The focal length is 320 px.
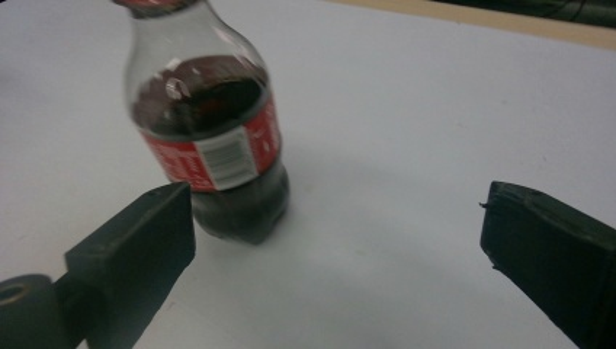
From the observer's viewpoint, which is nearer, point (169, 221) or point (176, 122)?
point (169, 221)

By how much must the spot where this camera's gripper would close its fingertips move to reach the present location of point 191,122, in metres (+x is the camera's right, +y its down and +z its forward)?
(-0.058, -0.028, 0.021)

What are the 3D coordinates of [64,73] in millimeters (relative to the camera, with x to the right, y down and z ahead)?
(-282, -117, 363)

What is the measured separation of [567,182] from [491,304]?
0.379ft

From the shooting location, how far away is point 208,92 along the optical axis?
13.2 centimetres

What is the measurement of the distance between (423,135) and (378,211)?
86 millimetres

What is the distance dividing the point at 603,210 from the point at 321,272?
189mm

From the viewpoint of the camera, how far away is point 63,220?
230mm

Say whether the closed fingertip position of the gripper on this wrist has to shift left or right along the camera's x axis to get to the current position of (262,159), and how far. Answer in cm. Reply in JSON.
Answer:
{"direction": "left", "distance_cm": 3.2}

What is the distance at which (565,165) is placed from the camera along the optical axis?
23.1cm

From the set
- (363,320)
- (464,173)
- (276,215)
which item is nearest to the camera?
(363,320)

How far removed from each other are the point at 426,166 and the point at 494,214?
0.530ft

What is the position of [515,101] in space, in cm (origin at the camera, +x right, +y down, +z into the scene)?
(18.5, -6.5, 28.0)

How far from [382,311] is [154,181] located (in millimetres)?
192

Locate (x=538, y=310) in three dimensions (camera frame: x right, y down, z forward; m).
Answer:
(0.125, 0.074, 0.170)

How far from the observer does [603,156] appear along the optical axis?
234 mm

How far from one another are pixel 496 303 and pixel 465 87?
20.1 cm

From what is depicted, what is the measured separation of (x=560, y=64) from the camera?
0.31 m

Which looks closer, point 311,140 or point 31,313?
point 31,313

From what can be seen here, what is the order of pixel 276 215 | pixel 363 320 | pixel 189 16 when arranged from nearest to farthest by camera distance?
pixel 189 16 → pixel 363 320 → pixel 276 215

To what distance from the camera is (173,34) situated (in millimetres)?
128

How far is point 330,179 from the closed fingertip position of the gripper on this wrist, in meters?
0.13

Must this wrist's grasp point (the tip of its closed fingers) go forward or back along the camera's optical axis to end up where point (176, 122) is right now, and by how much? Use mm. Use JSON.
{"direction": "forward", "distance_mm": 21}

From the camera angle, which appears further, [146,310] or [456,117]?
[456,117]

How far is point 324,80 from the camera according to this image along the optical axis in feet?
1.05

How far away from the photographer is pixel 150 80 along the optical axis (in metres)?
0.13

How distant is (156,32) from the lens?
0.13 metres
